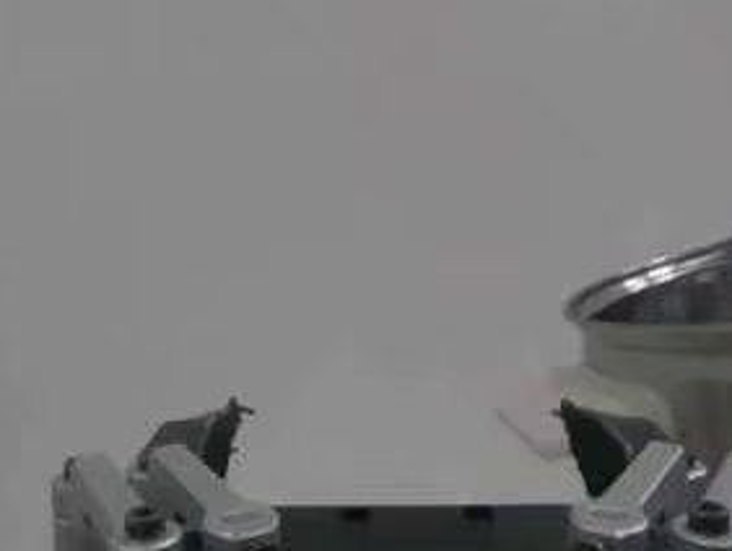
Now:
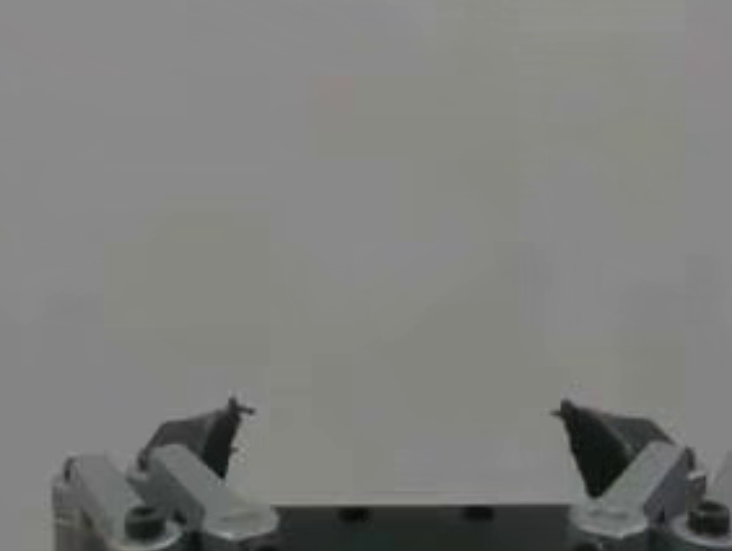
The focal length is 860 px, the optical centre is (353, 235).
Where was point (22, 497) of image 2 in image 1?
out of view
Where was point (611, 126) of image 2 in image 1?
out of view
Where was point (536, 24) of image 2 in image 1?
out of view
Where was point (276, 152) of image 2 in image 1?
out of view
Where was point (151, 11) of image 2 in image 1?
out of view
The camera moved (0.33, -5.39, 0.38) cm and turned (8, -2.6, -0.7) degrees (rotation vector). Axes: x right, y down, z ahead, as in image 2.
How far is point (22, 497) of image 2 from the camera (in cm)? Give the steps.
Same point in image 1: out of view, so can't triangulate
Estimated depth ≈ 51.4 cm
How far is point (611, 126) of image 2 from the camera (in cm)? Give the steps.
Same point in image 1: out of view, so can't triangulate
Estimated depth ≈ 56.4 cm
